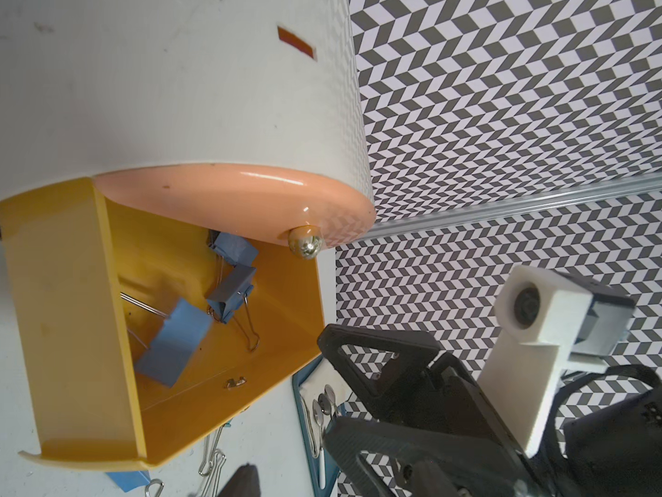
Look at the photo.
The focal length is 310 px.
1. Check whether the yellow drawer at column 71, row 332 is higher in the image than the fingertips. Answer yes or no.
Yes
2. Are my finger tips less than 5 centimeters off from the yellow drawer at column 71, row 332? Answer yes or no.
No
